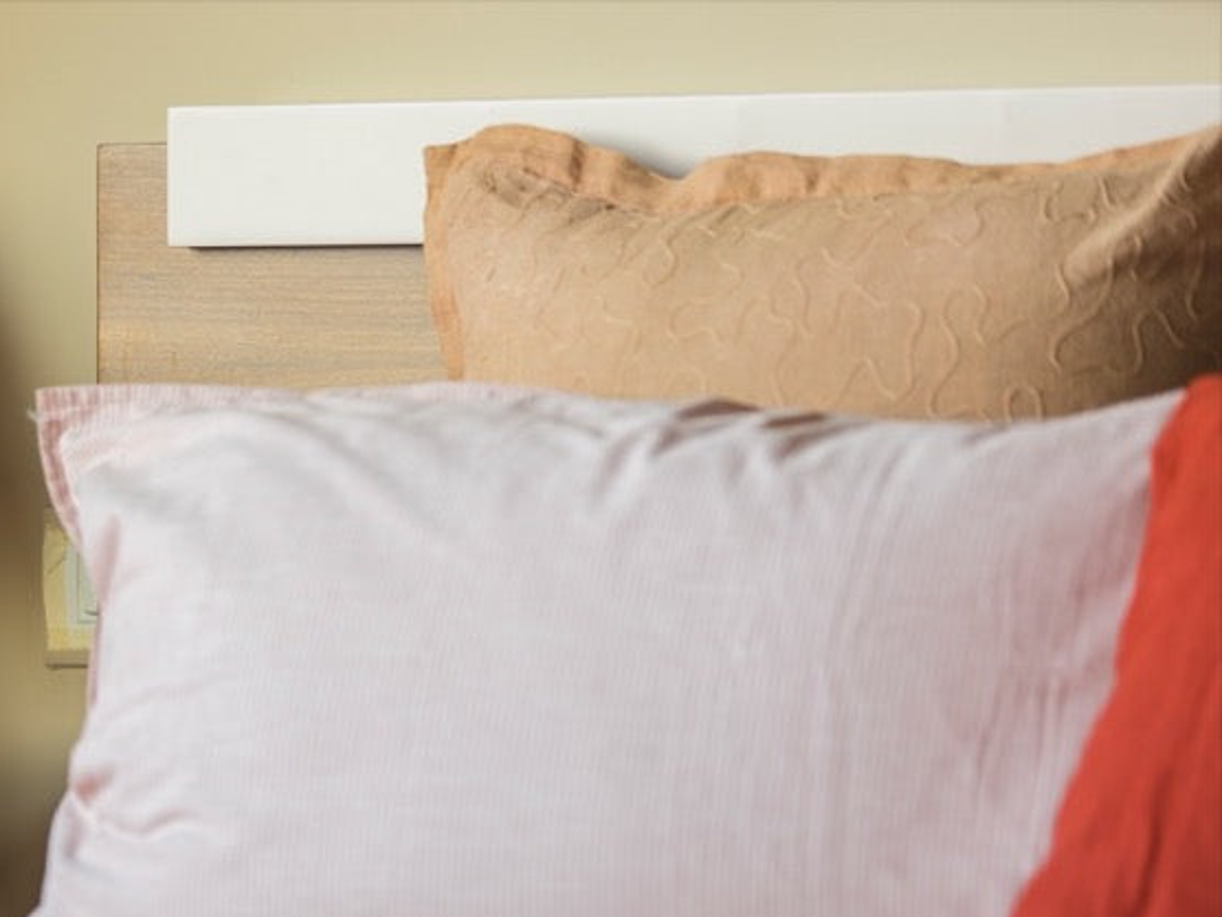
In this picture, how far from the camera is the pink pillow at (576,667) (cm)? Answer in JSON. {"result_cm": 154}
What's the distance from my viewpoint to the pillow with swirl pattern at (829,278) (cm)? Answer in JSON. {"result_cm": 187}
Compute the depth of the white painted slat at (669,137) in camera coordinates. I need it in cm. Answer in JSON. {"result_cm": 213}
Depth to point (319,616), please. I need it in cm. Answer in JSON. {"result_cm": 157}
What's the range from the camera to the headboard at (361,207) (cm)? Answer in JSON. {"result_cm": 218}
I'd like the distance from the camera to point (113,871). I need it in cm. Answer in JSON. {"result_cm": 159}
What's the z-distance of point (581,467) from the camera (cm)? Answer in JSON. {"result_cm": 160}
400 cm: is point (728,304) farther than that from the camera? Answer in JSON. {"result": false}
